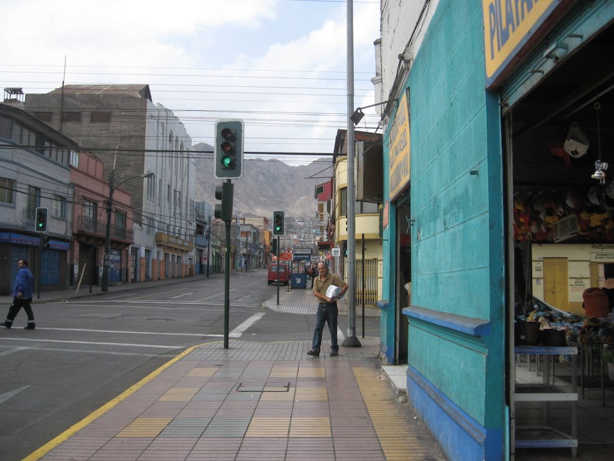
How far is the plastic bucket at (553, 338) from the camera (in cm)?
453.5
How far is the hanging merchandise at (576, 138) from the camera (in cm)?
485.5
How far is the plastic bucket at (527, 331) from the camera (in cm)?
446.9
